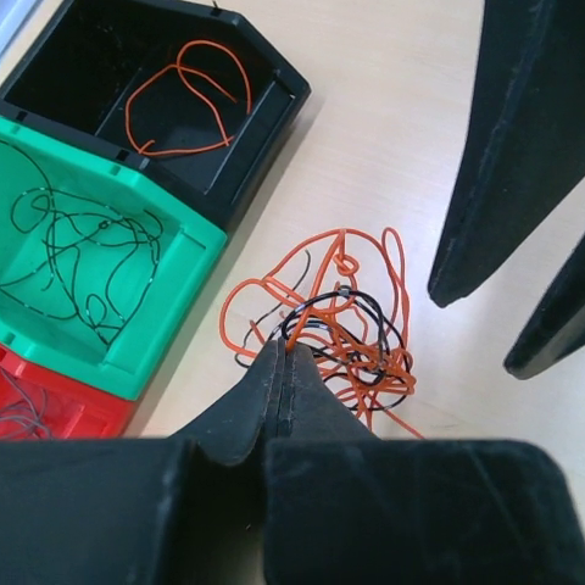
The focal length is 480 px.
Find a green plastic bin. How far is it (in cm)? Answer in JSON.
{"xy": [37, 261], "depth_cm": 35.8}
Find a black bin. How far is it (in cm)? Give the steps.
Pixel: (101, 48)
Edges: (46, 27), (279, 147)
Apparent size = √((279 - 46)² + (147 - 27)²) = 262 px
Physical size ≈ 18.6 cm
Depth = focal length · physical size / apparent size = 480 · 18.6 / 262 = 34.1 cm
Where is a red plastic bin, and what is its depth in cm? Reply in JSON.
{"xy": [79, 411], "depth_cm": 27.1}
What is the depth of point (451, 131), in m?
0.329
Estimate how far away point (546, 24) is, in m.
0.086
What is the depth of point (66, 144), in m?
0.296
